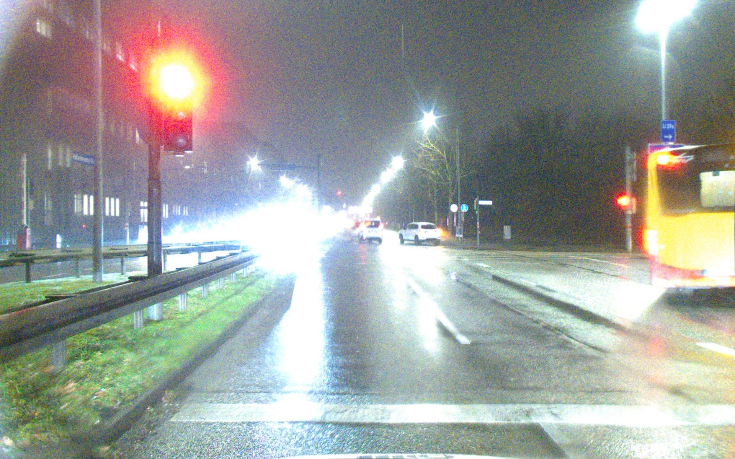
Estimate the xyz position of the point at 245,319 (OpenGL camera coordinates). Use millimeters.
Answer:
(-1981, -1377, -9529)

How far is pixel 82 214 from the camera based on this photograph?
177 feet

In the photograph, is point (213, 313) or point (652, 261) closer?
point (213, 313)

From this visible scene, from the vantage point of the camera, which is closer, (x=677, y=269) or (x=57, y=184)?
(x=677, y=269)

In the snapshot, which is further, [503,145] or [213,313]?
[503,145]

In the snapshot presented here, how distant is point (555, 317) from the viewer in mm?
10541

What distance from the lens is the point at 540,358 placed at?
23.9 ft

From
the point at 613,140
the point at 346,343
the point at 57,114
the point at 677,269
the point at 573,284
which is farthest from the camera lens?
the point at 613,140

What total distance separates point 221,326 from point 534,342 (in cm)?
419

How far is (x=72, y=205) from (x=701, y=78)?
47382mm

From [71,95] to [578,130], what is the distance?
4608 cm

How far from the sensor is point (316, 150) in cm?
4184

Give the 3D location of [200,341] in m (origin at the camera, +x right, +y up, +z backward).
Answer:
(-2.02, -1.28, -7.20)

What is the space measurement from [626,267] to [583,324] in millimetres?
12696

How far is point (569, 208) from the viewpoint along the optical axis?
5715 centimetres

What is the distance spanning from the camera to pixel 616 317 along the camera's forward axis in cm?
1036

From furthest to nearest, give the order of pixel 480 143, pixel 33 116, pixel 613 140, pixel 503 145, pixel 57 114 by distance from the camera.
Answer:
pixel 503 145 → pixel 480 143 → pixel 613 140 → pixel 57 114 → pixel 33 116

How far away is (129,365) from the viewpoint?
5697 mm

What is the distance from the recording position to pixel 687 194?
12.0m

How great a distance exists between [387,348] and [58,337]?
13.8 ft

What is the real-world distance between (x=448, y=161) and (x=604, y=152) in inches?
542

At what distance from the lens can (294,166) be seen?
4545cm

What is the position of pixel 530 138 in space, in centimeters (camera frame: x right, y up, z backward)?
(1760, 932, -6931)
